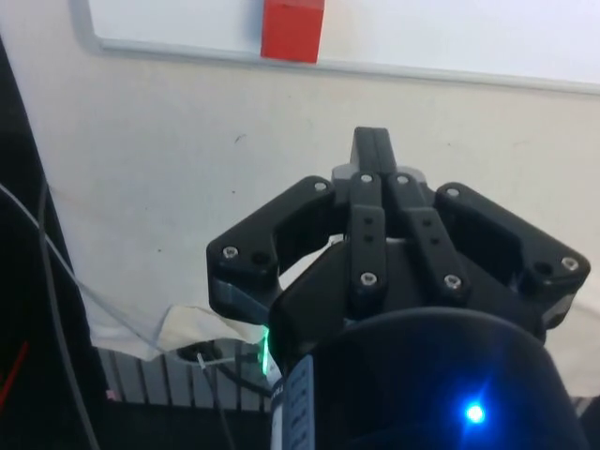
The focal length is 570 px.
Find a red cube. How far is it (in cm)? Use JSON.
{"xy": [292, 22], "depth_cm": 46.5}
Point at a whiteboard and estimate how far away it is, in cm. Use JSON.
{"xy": [534, 42], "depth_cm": 52.9}
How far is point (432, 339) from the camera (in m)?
0.113
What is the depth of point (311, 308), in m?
0.136
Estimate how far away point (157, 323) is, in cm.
84.1
